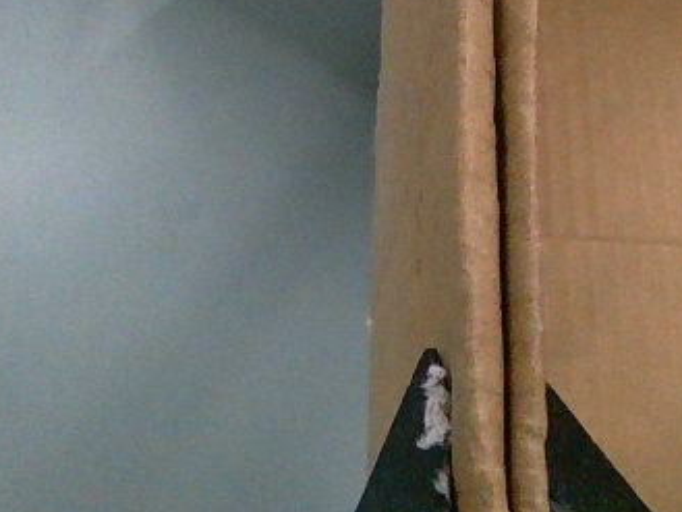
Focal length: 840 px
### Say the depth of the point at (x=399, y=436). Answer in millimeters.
78 millimeters

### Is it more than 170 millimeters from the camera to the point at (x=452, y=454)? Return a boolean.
False

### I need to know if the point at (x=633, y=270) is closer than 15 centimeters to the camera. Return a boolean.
False

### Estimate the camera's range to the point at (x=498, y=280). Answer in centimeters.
7.5 centimeters

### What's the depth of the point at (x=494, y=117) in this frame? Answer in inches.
3.0 inches

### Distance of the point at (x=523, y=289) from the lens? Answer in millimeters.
75 millimeters

